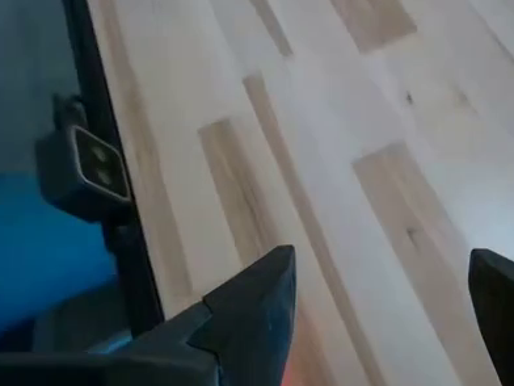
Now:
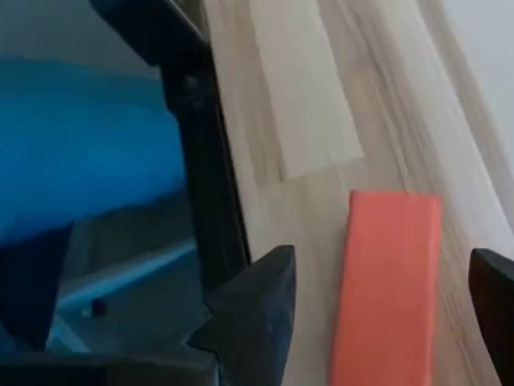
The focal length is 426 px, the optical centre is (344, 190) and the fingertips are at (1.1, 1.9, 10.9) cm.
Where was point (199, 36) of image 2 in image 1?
[125, 200]
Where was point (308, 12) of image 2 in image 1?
[201, 168]
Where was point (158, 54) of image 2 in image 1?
[95, 216]
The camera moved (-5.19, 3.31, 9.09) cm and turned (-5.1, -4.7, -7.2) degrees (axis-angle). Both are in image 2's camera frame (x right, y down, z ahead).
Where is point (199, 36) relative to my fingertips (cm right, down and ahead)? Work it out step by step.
Match in image 1: (125, 200)
Lens distortion: small
With the camera's turn undone = (125, 200) rotated by (5.1, 4.7, 7.2) degrees = (169, 138)
Disparity in y = 138 - 36 = 102 px
Pixels from centre = 138 - 190 = -52 px
Depth = (focal length * move down - pixels from centre * move ahead) / disparity = (426 * 3.31 - (-52) * 9.09) / 102 = (1410.06 - (-472.68)) / 102 = 1882.74 / 102 = 18.5 cm
Right of the camera = (x - centre x) * depth / focal length = (199 - 344) * 18.5 / 426 = -6.3 cm
Down from the camera = (y - centre y) * depth / focal length = (36 - 190) * 18.5 / 426 = -6.7 cm
From the fingertips = (right, down, depth) - fingertips = (-6.3, -6.7, 18.5) - (1.1, 1.9, 10.9) = (-7.4, -8.6, 7.6) cm
Between the fingers? no
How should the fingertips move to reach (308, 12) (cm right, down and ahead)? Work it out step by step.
Match in image 1: (201, 168)
Lens distortion: small
With the camera's turn undone = (201, 168) rotated by (5.1, 4.7, 7.2) degrees = (244, 115)
Disparity in y = 115 - 12 = 103 px
Pixels from centre = 115 - 190 = -75 px
Depth = (focal length * move down - pixels from centre * move ahead) / disparity = (426 * 3.31 - (-75) * 9.09) / 103 = (1410.06 - (-681.75)) / 103 = 2091.81 / 103 = 20.3 cm
Right of the camera = (x - centre x) * depth / focal length = (308 - 344) * 20.3 / 426 = -1.7 cm
Down from the camera = (y - centre y) * depth / focal length = (12 - 190) * 20.3 / 426 = -8.5 cm
From the fingertips = (right, down, depth) - fingertips = (-1.7, -8.5, 20.3) - (1.1, 1.9, 10.9) = (-2.8, -10.4, 9.4) cm
Between the fingers? no
